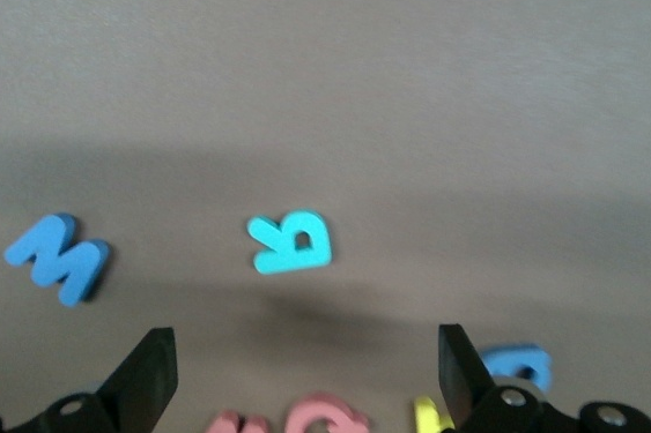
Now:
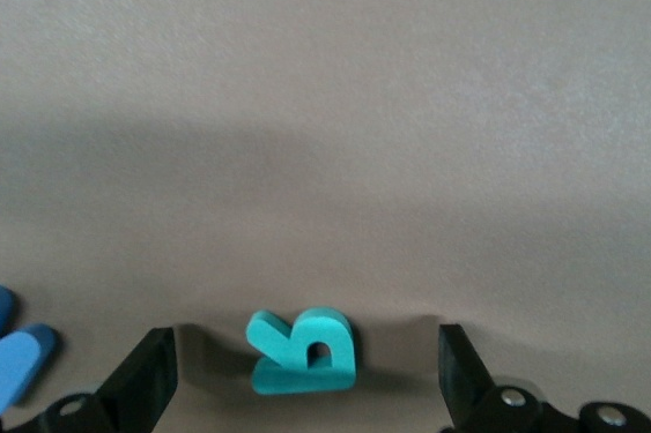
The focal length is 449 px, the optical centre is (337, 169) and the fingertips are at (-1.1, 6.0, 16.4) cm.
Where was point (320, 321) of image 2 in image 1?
[302, 216]
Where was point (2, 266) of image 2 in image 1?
[64, 197]
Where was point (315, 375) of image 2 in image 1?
[301, 257]
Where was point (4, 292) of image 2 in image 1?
[68, 217]
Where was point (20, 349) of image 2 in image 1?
[85, 256]
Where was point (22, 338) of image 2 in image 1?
[87, 247]
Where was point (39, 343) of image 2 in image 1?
[99, 251]
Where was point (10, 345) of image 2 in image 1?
[79, 253]
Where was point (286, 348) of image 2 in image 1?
[279, 238]
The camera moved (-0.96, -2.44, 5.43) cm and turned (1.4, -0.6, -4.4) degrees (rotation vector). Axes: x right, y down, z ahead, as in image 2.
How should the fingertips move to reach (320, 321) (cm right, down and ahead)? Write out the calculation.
In image 1: (302, 216)
Lens distortion: small
Corrected for the turn = (302, 216) rotated by (-1.4, 0.6, 4.4) degrees = (303, 224)
Disparity in y = 224 - 321 = -97 px
Pixels from centre = 224 - 169 = 55 px
Depth = (focal length * move down - pixels from centre * move ahead) / disparity = (449 * (-2.44) - 55 * 5.43) / (-97) = (-1095.56 - 298.65) / (-97) = -1394.21 / (-97) = 14.4 cm
Right of the camera = (x - centre x) * depth / focal length = (320 - 337) * 14.4 / 449 = -0.5 cm
Down from the camera = (y - centre y) * depth / focal length = (321 - 169) * 14.4 / 449 = 4.9 cm
From the fingertips = (right, down, depth) - fingertips = (-0.5, 4.9, 14.4) - (-1.1, 6.0, 16.4) = (0.6, -1.1, -2.0) cm
Would the fingertips close on that exact spot? maybe
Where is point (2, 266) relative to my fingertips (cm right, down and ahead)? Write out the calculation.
In image 1: (64, 197)
Lens distortion: small
Corrected for the turn = (64, 197) rotated by (-1.4, 0.6, 4.4) degrees = (68, 187)
Disparity in y = 187 - 266 = -79 px
Pixels from centre = 187 - 169 = 18 px
Depth = (focal length * move down - pixels from centre * move ahead) / disparity = (449 * (-2.44) - 18 * 5.43) / (-79) = (-1095.56 - 97.74) / (-79) = -1193.3 / (-79) = 15.1 cm
Right of the camera ≈ -11.4 cm
Down from the camera ≈ 3.3 cm
From the fingertips = (right, down, depth) - fingertips = (-11.4, 3.3, 15.1) - (-1.1, 6.0, 16.4) = (-10.3, -2.7, -1.3) cm
Would the fingertips close on that exact spot? no
